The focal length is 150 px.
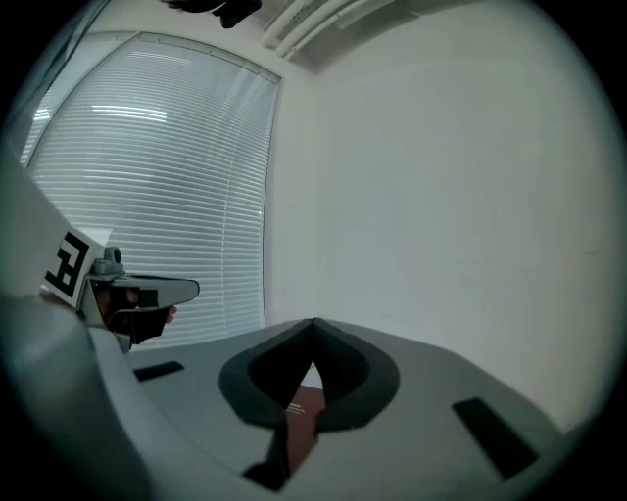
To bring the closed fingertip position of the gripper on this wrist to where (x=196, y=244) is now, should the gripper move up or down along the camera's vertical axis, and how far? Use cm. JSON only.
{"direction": "up", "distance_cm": 7.1}

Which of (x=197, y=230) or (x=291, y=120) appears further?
(x=291, y=120)

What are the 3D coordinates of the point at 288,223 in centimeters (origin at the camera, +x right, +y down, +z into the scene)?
(-11.5, -11.6, 65.1)

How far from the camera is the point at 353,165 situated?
0.602 m

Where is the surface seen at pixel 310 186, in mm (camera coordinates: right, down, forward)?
(-22, -340, 761)

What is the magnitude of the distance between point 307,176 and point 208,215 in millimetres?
527

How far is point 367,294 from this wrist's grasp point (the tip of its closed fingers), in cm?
50.4

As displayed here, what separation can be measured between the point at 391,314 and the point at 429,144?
0.618 m

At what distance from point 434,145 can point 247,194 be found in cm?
72.5

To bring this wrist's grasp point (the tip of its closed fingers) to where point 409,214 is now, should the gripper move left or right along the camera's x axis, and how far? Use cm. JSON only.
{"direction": "right", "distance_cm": 32.5}

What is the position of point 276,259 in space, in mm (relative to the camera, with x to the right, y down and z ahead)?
(-155, 43, 599)

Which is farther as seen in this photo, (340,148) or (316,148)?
(316,148)

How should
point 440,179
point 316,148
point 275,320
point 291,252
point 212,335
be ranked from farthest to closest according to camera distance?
1. point 316,148
2. point 291,252
3. point 275,320
4. point 212,335
5. point 440,179

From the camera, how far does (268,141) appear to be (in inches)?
24.42

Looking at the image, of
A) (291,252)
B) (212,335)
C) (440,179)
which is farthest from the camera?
(291,252)

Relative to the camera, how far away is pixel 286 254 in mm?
633

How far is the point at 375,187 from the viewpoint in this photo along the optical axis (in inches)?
20.82

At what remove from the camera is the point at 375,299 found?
0.522m

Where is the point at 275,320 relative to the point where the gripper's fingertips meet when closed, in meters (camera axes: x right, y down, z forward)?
(-0.152, 0.241, 0.461)

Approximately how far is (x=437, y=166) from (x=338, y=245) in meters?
0.486

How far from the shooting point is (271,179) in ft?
1.991

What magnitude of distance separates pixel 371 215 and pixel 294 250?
361mm

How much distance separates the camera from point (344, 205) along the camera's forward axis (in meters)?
0.640

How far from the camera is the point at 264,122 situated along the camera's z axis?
0.609 meters

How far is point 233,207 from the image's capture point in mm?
523

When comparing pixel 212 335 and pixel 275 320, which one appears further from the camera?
pixel 275 320

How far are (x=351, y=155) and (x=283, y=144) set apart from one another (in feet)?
1.128
